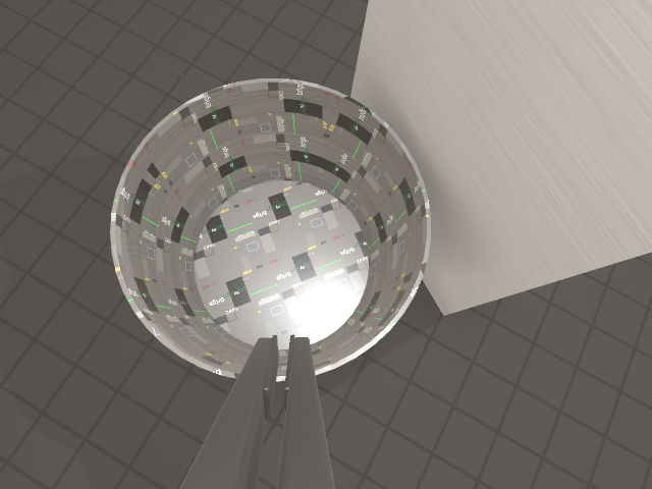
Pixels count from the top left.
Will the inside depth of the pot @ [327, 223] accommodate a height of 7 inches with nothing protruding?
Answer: nope
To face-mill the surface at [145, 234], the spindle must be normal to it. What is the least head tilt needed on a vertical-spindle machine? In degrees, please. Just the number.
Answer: 84
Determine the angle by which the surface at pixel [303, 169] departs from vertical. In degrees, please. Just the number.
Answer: 12
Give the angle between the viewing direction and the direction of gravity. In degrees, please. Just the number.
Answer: 16
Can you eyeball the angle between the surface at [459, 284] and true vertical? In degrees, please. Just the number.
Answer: 0
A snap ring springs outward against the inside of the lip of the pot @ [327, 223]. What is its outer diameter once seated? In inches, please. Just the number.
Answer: 6
